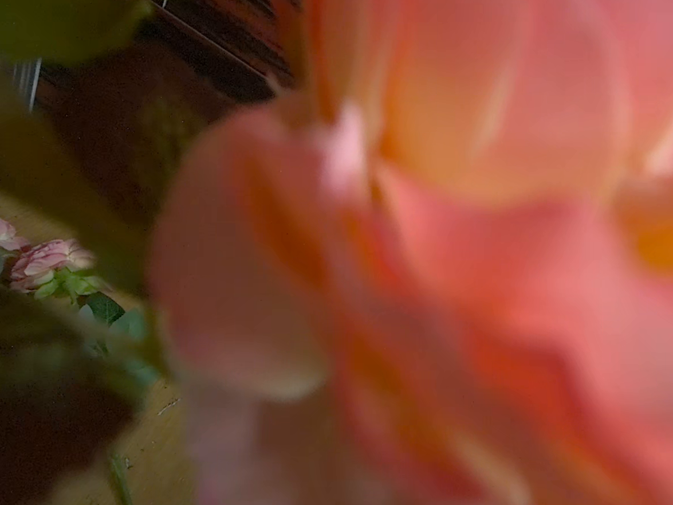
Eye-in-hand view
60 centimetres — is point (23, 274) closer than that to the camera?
yep
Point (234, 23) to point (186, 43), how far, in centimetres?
around 6.7 centimetres
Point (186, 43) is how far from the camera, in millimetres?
around 513 millimetres
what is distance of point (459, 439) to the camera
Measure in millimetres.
around 49 millimetres
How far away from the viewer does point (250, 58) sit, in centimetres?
around 50.3 centimetres
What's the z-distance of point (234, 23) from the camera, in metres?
around 0.488 metres
